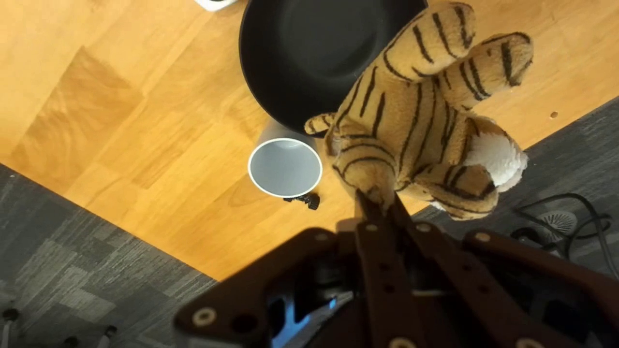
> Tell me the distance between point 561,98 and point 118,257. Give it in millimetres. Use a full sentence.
Point 561,98 and point 118,257 are 2010 mm apart.
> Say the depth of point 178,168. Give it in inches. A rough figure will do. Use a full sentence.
Seen from the camera, point 178,168 lies at a depth of 19 in.
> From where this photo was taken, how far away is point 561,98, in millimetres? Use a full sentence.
Point 561,98 appears at a camera distance of 417 mm.
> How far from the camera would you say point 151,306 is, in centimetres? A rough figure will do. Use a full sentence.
The depth of point 151,306 is 216 cm.
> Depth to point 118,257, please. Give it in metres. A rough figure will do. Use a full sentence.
From the viewpoint of this photo, point 118,257 is 1.86 m away.
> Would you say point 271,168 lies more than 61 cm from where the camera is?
No.
